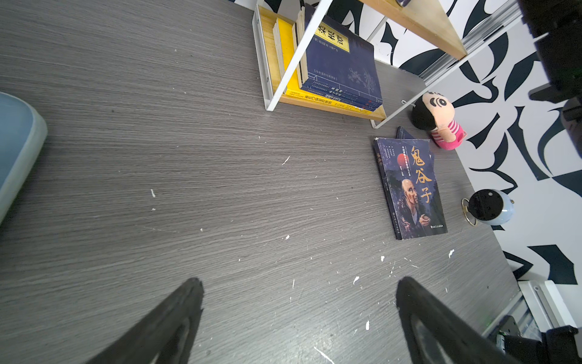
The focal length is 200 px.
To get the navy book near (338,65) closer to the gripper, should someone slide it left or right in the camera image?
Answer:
Left
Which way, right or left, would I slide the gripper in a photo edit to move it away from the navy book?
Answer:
Left
